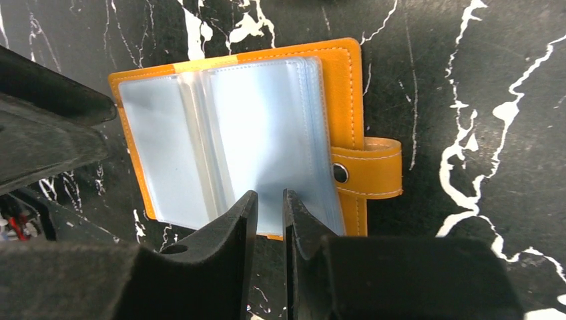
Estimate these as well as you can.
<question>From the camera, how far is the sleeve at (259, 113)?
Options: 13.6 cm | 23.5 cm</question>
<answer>13.6 cm</answer>
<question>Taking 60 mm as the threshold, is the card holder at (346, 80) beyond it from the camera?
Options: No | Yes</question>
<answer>Yes</answer>
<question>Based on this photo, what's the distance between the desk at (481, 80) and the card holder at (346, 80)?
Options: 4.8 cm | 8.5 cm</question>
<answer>4.8 cm</answer>
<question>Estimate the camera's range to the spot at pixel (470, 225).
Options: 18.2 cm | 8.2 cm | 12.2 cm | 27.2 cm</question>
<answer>12.2 cm</answer>
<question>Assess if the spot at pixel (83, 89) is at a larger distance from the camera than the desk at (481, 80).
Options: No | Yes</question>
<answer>Yes</answer>
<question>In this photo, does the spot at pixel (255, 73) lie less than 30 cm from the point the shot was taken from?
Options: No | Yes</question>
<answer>Yes</answer>
